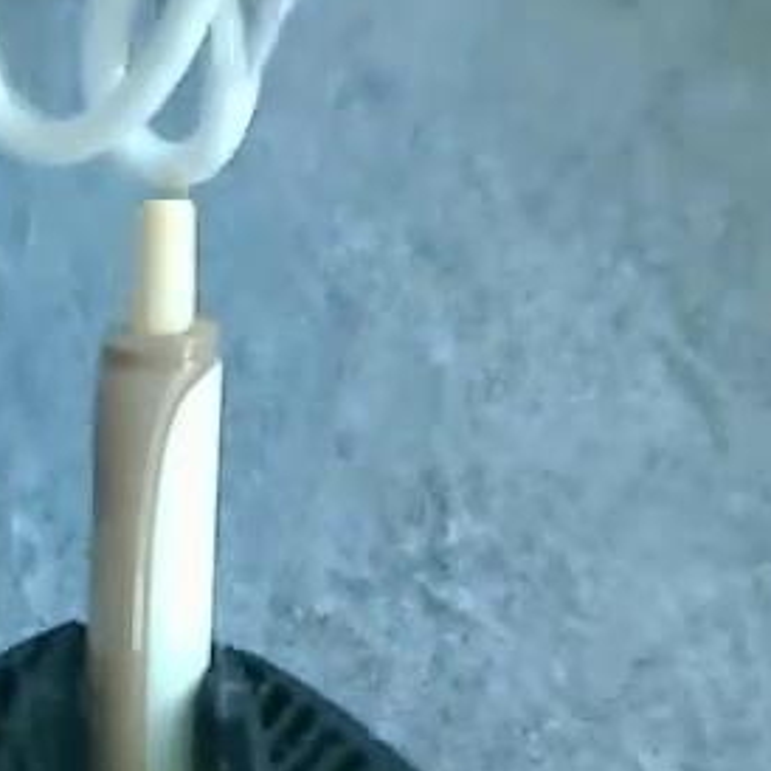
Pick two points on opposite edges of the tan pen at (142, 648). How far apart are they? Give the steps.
Actual span: about 1.2 cm
Opposite edges: (89, 646), (210, 651)
Span in the image = sqrt((210 - 89)^2 + (651 - 646)^2) = 121 px
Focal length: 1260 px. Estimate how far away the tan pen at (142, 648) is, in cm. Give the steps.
Distance = focal length * actual span / span in the image = 1260 * 1.2 / 121 = 12.5 cm
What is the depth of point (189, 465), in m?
0.122
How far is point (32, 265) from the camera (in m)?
0.218
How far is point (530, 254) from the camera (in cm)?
23.8
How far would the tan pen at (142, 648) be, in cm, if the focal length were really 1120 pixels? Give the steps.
Distance = focal length * actual span / span in the image = 1120 * 1.2 / 121 = 11.1 cm
